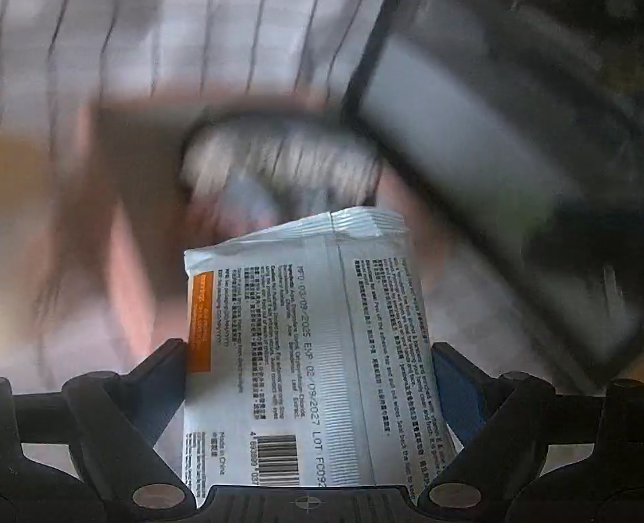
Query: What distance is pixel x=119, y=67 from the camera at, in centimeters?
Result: 36.8 centimeters
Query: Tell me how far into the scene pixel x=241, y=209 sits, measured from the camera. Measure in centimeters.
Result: 29.3 centimeters
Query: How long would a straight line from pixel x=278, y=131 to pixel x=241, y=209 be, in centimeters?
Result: 5.9 centimeters
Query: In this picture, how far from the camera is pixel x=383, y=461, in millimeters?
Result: 123 millimeters
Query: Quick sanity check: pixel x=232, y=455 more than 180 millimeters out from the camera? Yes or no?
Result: no
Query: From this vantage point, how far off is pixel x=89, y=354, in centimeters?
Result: 25.1 centimeters
